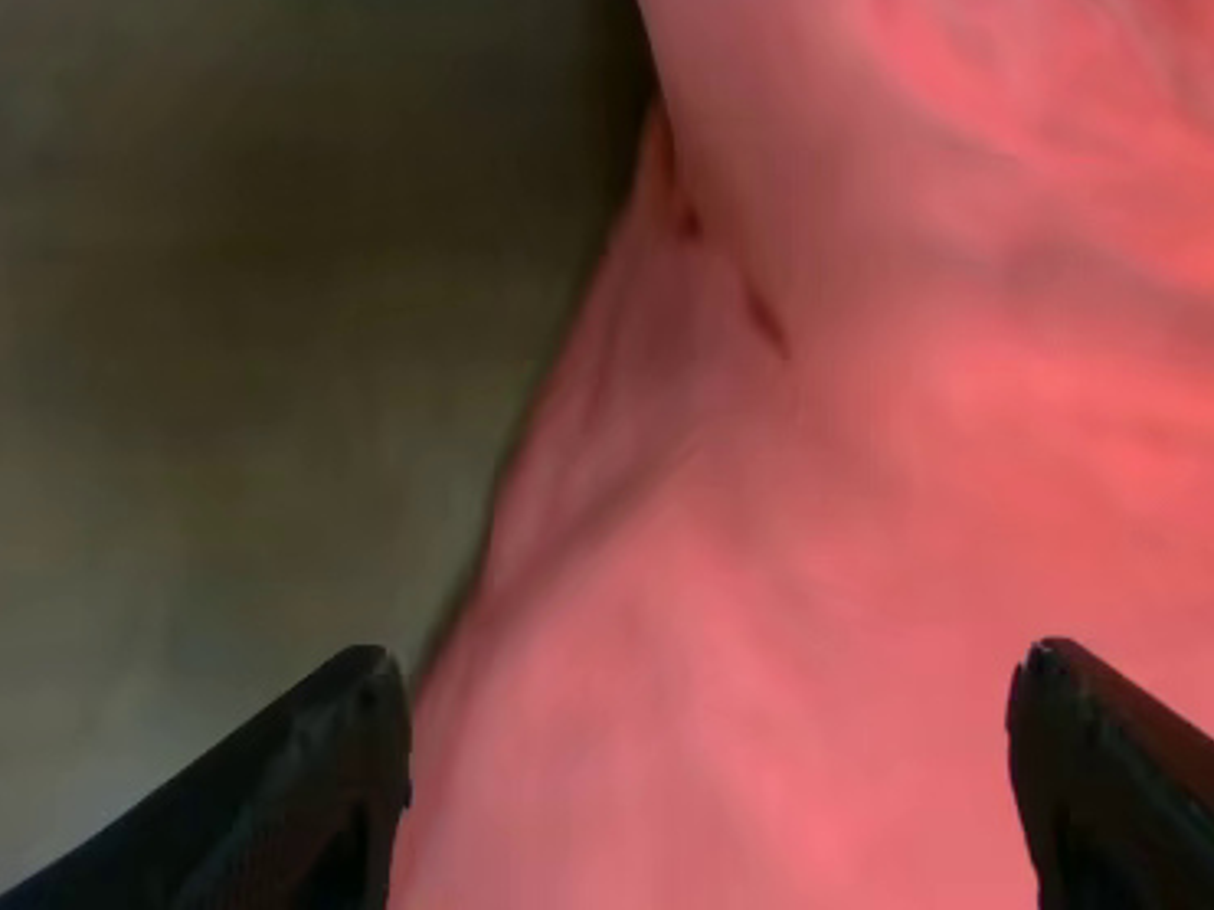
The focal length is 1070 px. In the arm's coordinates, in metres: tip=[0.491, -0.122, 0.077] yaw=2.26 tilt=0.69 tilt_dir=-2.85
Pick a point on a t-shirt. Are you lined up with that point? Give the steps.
T-shirt: at (1107, 342)
Spot straight below the gripper: (550, 608)
Gap right in the picture ≈ 0.110 m
Gap up in the picture ≈ 0.050 m
Picture right, in the arm's axes = (cos(yaw), sin(yaw)) = (cos(2.26), sin(2.26)) = (-0.636, 0.772)
Picture up, in the arm's axes = (-sin(yaw), cos(yaw)) = (-0.772, -0.636)
Move = gap right × picture right + gap up × picture up = 0.110 × (-0.636, 0.772) + 0.050 × (-0.772, -0.636) = (-0.109, 0.053) m
Goal = tip + move = (0.491, -0.122) + (-0.109, 0.053) = (0.382, -0.069) m
Distance to move = √((-0.109)² + 0.053²) = 0.121 m
Lined up (within 0.02 m)? 0.121 ≥ 0.02, so no
